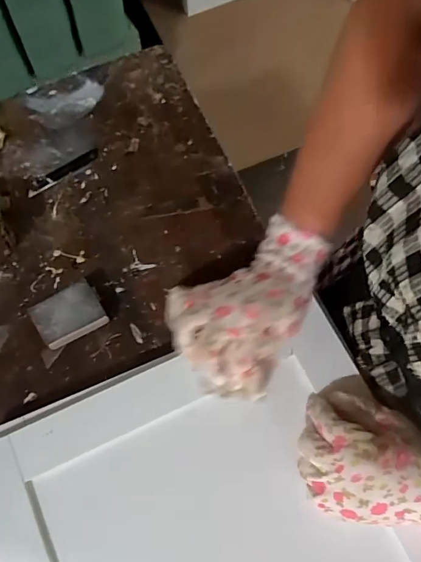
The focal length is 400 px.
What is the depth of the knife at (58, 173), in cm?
48.9
